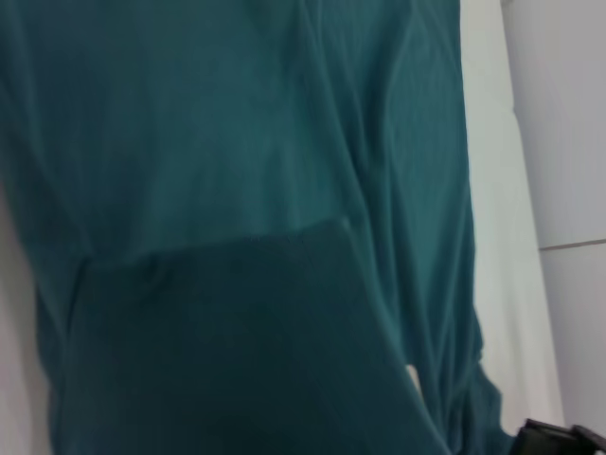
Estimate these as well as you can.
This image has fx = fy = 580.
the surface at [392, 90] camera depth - 429 mm
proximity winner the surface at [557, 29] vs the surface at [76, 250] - the surface at [76, 250]
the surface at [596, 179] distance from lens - 807 mm
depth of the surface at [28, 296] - 173 mm
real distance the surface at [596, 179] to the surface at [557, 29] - 229 mm
